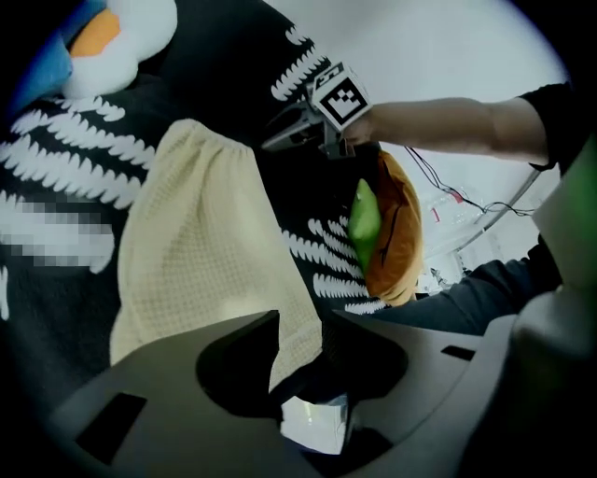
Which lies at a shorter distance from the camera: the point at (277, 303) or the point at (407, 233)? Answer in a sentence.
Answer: When the point at (277, 303) and the point at (407, 233) are compared by distance to the camera, the closer is the point at (277, 303).
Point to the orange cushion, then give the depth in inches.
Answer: (400, 233), 12 inches
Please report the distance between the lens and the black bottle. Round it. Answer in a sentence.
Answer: I can't spot any black bottle.
